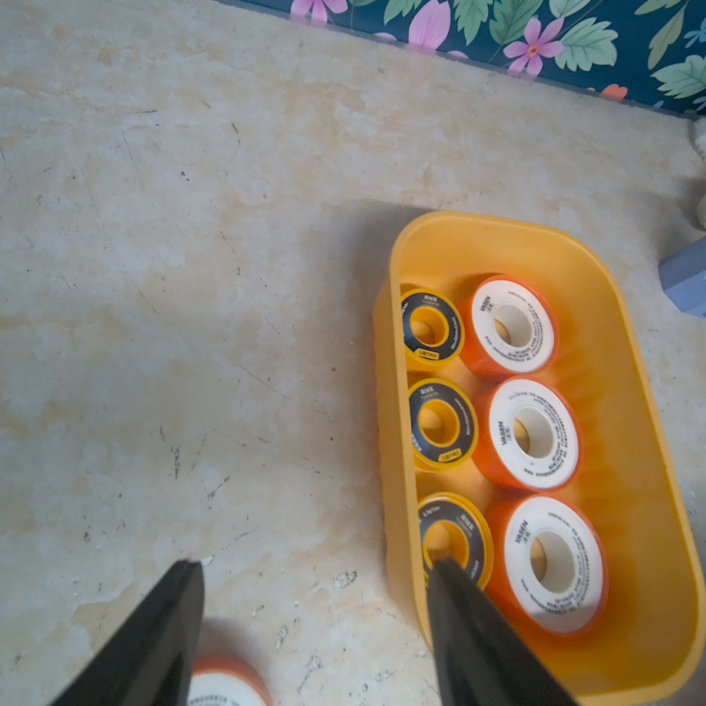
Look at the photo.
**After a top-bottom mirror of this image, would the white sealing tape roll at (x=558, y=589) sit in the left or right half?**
Right.

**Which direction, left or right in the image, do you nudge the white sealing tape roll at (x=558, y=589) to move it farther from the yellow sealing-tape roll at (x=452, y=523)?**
Right.

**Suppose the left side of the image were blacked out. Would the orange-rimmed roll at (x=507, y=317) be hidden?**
No.

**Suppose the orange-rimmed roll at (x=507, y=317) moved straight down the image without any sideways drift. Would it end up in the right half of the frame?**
Yes.

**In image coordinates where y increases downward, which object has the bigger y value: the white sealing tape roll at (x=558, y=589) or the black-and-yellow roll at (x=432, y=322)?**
The white sealing tape roll.

